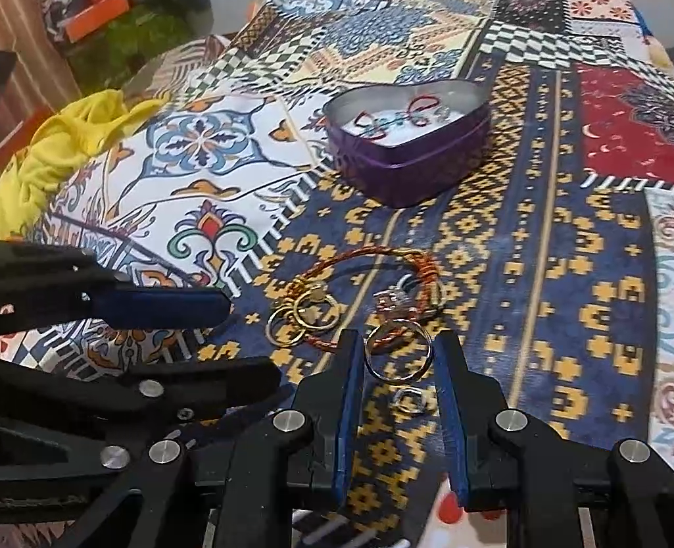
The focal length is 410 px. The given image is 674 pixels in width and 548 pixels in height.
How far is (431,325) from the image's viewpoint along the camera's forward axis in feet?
0.51

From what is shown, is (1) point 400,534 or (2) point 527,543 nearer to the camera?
(2) point 527,543

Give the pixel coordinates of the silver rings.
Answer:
(396, 358)

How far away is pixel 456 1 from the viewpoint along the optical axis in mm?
633

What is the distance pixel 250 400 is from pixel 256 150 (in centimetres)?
20.2

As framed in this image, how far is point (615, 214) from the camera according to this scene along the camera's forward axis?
15.8 centimetres

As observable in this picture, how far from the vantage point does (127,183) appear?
23.4 centimetres

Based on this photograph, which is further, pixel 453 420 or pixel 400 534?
pixel 400 534

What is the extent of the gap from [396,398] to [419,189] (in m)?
0.10

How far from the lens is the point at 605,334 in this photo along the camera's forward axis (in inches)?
4.95

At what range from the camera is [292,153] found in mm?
268

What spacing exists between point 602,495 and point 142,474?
0.09 meters

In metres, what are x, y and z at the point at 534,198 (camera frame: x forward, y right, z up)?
(0.179, 0.096, 0.036)

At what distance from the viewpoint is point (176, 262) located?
19.9 cm

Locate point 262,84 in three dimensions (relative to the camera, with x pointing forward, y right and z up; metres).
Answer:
(0.351, -0.076, 0.177)

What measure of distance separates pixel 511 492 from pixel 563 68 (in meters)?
0.35

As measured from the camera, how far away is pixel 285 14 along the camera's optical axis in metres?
0.58

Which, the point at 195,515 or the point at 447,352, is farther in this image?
the point at 447,352
